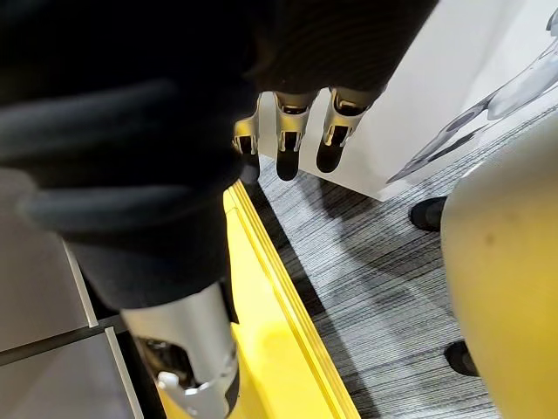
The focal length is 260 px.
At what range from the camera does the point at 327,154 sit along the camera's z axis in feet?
0.508

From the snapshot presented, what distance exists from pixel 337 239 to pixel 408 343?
244mm

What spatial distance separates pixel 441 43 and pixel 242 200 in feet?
1.323

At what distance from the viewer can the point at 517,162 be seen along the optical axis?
0.129 m

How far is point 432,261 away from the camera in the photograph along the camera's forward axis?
49.4 cm

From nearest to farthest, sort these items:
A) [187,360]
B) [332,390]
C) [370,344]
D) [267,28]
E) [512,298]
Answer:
[267,28] → [187,360] → [512,298] → [332,390] → [370,344]

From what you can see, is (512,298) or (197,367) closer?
(197,367)

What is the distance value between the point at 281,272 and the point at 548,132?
1.314 ft

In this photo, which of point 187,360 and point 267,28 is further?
point 187,360

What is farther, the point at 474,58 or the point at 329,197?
the point at 329,197

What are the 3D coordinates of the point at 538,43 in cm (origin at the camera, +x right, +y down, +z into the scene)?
(15.8, -10.4, 14.9)

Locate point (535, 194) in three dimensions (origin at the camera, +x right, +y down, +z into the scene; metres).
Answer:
(0.116, -0.011, 0.113)

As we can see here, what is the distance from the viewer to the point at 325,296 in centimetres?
60.5

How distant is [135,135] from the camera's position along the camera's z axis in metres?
0.045

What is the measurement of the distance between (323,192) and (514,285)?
1.561 feet

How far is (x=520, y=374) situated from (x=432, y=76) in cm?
16.1

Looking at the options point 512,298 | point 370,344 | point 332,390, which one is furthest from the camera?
point 370,344

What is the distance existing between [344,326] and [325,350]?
14.0 cm

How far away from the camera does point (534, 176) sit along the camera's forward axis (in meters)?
0.116

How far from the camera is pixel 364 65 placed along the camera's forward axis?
71 millimetres

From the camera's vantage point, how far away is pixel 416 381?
522 millimetres

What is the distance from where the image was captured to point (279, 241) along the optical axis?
656 mm

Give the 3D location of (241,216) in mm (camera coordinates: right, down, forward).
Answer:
(-52, -5, 485)
